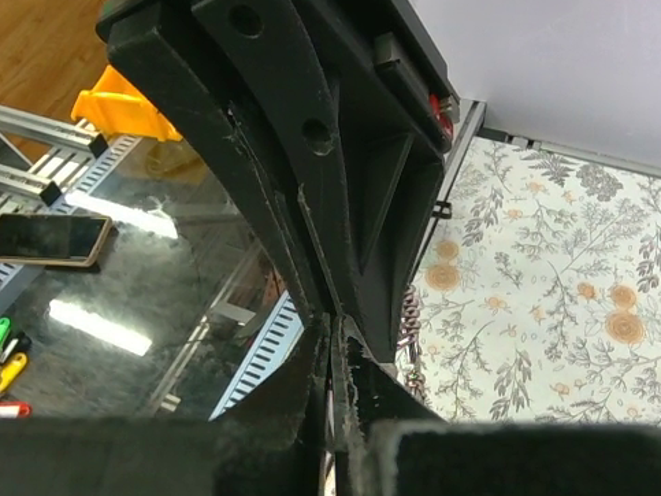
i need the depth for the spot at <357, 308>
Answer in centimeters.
15.6
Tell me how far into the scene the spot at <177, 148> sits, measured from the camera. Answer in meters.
0.806
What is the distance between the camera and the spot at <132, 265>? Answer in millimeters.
676
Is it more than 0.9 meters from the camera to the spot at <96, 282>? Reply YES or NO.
NO.
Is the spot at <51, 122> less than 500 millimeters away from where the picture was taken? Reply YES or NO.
NO.
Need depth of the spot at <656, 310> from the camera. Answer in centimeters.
58.0
